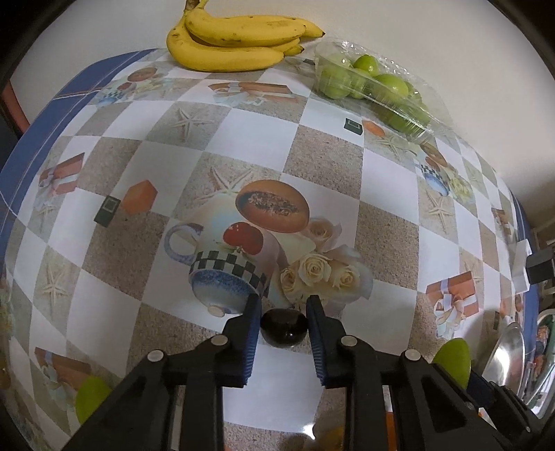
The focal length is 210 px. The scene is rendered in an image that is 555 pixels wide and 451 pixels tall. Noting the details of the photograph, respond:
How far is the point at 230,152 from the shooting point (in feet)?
0.520

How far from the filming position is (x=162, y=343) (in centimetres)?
11.1

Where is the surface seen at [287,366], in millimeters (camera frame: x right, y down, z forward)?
(4, 79, 121)

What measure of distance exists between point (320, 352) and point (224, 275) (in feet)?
0.258

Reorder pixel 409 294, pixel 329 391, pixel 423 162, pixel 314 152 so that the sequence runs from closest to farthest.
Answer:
pixel 329 391 → pixel 409 294 → pixel 314 152 → pixel 423 162

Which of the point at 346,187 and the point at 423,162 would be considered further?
the point at 423,162

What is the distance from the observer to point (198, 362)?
64 millimetres

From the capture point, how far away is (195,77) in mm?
191

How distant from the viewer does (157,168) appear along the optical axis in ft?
0.474

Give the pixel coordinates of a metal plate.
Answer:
(508, 350)

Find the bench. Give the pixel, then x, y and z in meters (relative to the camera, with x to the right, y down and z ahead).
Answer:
(326, 135), at (0.043, -0.103, 0.181)

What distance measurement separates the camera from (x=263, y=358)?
0.395ft

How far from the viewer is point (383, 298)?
0.144m

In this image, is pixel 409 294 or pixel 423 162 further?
pixel 423 162

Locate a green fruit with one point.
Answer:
[453,361]

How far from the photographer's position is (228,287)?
130 millimetres

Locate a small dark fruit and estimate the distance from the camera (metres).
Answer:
[283, 332], 0.108 metres

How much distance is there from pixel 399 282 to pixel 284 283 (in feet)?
0.309

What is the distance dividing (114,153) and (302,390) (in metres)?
0.252

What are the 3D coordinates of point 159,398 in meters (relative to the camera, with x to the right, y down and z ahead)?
(-0.039, 0.049, 0.046)

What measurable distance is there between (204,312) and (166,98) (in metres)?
0.228
